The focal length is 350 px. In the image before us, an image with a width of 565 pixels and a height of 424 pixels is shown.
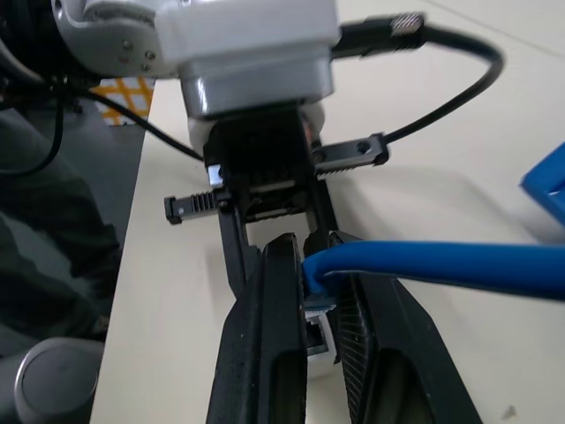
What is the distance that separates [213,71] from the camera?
8.4 centimetres

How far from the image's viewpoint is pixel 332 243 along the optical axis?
0.089 m

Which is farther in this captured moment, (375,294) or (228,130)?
(228,130)

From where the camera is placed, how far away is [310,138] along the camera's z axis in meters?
0.144

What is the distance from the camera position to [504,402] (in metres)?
0.139

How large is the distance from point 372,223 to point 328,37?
148 millimetres

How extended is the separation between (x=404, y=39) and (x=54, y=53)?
0.166 metres

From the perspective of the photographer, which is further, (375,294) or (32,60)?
(32,60)

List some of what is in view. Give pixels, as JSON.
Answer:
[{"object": "thin bright blue cable", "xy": [441, 264]}]

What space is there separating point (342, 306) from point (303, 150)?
0.072 m

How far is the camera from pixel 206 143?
0.468 ft

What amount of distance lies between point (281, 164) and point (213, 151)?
0.090 feet

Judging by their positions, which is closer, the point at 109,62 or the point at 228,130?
the point at 228,130

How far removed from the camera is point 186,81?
8.7 centimetres

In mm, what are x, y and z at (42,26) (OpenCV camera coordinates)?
(-110, -89, 163)

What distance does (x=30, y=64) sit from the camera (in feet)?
0.585

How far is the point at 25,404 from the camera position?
261mm

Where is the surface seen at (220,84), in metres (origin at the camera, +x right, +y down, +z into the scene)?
(-0.014, -0.032, 0.086)
